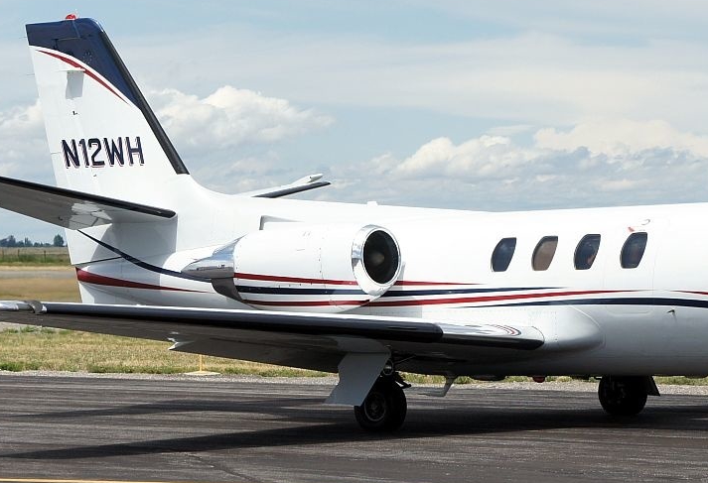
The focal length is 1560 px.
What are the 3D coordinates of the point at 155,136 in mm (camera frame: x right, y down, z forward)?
(-3079, -1643, 24656)

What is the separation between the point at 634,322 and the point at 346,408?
659cm

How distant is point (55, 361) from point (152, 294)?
45.5 ft

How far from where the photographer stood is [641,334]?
19333mm

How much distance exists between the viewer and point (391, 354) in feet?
66.2

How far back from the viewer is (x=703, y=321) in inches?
735

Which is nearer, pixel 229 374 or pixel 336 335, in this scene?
pixel 336 335

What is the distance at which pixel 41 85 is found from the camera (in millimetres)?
25498

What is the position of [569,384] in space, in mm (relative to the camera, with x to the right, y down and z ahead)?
(4082, 2717, 29429)

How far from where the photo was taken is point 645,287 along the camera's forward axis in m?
19.2

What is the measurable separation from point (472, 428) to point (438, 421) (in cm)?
133

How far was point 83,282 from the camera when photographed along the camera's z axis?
24.7 metres

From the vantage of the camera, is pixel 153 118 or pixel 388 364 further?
pixel 153 118

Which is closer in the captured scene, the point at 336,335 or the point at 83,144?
the point at 336,335

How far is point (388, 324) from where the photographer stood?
1913cm

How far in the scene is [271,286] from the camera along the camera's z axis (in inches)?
874

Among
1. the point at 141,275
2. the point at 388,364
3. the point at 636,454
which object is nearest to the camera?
the point at 636,454

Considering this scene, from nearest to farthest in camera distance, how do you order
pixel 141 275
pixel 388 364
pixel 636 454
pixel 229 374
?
pixel 636 454 < pixel 388 364 < pixel 141 275 < pixel 229 374

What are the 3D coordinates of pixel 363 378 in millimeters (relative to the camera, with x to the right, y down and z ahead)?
(133, 1759, 20143)

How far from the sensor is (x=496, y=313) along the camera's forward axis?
2075 cm

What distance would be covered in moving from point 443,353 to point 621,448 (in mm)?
3275

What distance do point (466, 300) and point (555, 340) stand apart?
5.49ft

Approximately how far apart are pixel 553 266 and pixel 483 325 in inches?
48.3
